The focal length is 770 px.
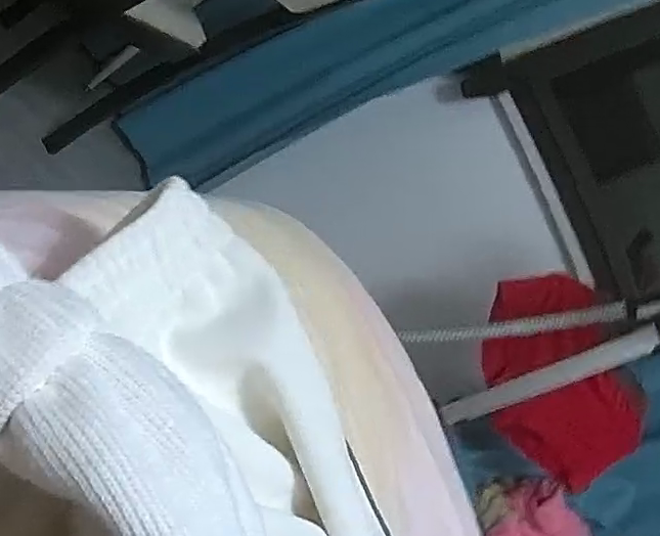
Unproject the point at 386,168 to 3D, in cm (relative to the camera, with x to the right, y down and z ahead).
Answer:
(13.9, -24.5, 185.5)

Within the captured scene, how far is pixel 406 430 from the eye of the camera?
0.643m

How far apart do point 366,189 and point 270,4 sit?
0.504 metres

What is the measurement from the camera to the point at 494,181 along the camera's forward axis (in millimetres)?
1789

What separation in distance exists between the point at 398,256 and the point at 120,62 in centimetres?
83.2

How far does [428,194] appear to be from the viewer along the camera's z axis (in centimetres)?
182.8

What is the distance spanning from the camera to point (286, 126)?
5.983ft

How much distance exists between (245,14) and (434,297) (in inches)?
31.81

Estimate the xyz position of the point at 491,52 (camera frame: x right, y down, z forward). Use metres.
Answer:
(0.373, -0.499, 1.671)

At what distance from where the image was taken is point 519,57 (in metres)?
1.829

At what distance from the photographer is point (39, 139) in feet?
5.109

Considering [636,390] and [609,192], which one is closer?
[636,390]

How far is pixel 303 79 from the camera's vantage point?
180.0 cm

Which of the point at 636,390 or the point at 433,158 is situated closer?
the point at 636,390

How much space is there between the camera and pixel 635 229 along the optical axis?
5.834 ft

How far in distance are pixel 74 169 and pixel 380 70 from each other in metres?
0.727
